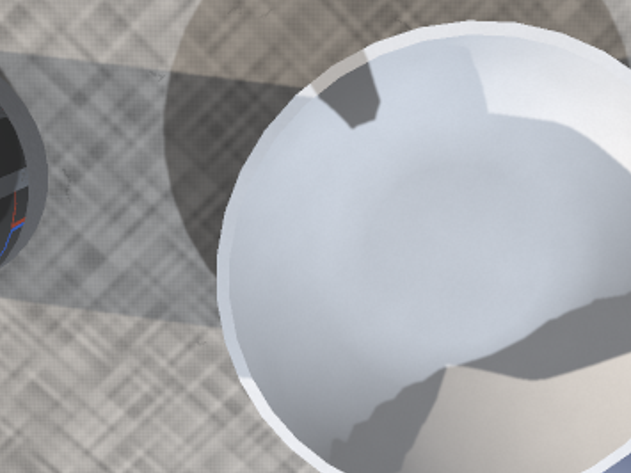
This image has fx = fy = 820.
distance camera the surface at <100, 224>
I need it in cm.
About 22.6 cm.
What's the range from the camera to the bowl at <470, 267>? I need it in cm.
About 22.3 cm.
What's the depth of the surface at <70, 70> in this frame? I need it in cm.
About 21.7 cm.
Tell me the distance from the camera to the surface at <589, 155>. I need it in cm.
About 20.8 cm.
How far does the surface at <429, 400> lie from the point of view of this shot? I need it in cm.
About 22.6 cm.
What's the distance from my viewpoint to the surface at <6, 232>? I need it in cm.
About 19.9 cm.
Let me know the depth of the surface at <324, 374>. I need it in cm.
About 22.0 cm.
